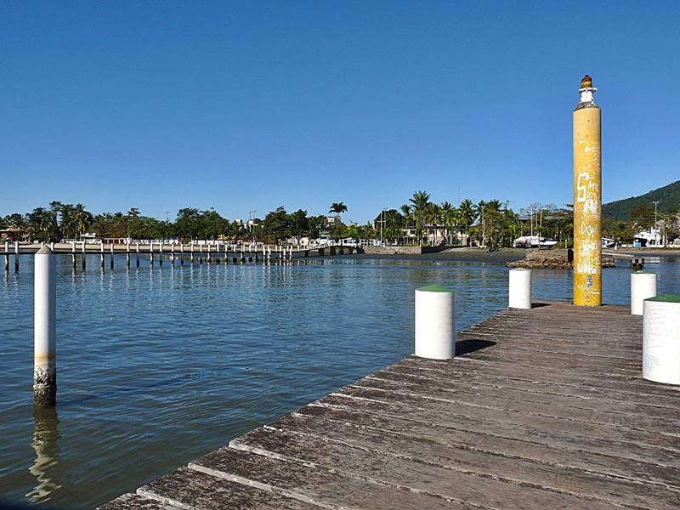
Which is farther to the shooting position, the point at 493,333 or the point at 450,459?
the point at 493,333

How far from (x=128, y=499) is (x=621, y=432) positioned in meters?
3.60

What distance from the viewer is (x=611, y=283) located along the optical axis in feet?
131

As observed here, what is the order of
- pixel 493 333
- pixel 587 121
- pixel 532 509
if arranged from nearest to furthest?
pixel 532 509 → pixel 493 333 → pixel 587 121

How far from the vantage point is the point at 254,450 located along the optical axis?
3.84 meters

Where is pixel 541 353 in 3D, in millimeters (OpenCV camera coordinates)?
(2753, 1339, 7258)

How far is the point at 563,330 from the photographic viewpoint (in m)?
9.12

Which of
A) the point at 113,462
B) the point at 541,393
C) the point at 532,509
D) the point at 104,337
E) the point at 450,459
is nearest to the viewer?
the point at 532,509

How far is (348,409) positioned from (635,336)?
19.2 feet

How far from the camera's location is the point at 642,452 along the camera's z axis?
3736mm

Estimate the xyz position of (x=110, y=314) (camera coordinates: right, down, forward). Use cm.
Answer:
(-943, 243, 2192)

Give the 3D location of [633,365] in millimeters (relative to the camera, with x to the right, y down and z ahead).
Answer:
(3541, 1338, 6418)

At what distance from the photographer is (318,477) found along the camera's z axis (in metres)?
3.39

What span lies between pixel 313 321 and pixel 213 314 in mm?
4509

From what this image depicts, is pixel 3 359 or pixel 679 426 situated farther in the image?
pixel 3 359

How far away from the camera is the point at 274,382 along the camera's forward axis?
34.9 ft

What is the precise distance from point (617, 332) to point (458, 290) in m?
25.1

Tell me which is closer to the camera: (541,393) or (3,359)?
(541,393)

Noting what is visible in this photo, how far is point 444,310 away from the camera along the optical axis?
21.9 feet

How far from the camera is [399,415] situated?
462 centimetres

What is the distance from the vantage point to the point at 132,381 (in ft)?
35.2

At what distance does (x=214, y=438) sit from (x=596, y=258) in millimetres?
9110

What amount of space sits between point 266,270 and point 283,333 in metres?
42.4
